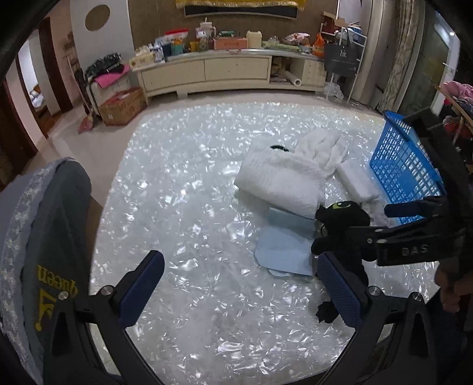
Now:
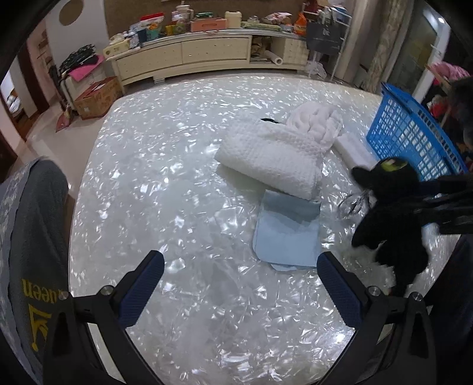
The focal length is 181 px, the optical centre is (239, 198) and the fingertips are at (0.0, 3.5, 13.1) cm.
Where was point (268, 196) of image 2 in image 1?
[272, 214]
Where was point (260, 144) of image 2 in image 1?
[271, 171]
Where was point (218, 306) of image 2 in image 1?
[221, 300]
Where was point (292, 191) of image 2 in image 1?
[296, 210]
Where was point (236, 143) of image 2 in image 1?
[249, 169]
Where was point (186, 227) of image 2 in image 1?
[202, 233]
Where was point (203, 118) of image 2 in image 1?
[222, 142]
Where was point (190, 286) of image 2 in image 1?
[200, 282]
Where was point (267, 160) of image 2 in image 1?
[275, 184]
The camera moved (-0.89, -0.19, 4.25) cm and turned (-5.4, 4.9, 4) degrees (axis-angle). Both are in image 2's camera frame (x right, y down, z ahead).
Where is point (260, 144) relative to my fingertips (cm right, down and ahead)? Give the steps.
Same point in image 1: (271, 171)
Lens distortion: small
With the camera's turn undone = (271, 171) rotated by (5.4, -4.9, -4) degrees = (253, 152)
Parallax in y = 152 − 144 = 8 px, too small to triangulate
Depth ≈ 20.9 cm
Right of the camera ≈ 2.6 cm
Down from the camera ≈ -6.4 cm
Offset = (right, down, depth) − fingertips = (2.6, -6.4, 20.9) − (0.0, 3.5, 13.1) = (2.6, -9.9, 7.8) cm
Between the fingers? no
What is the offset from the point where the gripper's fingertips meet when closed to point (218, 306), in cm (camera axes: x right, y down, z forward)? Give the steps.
Same point in image 1: (221, 300)
Lens distortion: significant, but it mostly cancels in the depth
With the camera's turn undone = (221, 300) rotated by (5.4, -4.9, -4) degrees = (213, 281)
Parallax in y = 281 − 306 = -25 px
Pixels from centre = 281 − 198 = 83 px
Depth = (focal length × move down − pixels from centre × move ahead) ÷ parallax = (181 × (-0.19) − 83 × 4.25) ÷ (-25) = (-34.39 − 352.75) ÷ (-25) = -387.14 ÷ (-25) = 15.5 cm
Right of the camera ≈ -2.1 cm
Down from the camera ≈ 10.6 cm
Offset = (right, down, depth) − fingertips = (-2.1, 10.6, 15.5) − (0.0, 3.5, 13.1) = (-2.1, 7.1, 2.4) cm
Between the fingers? no
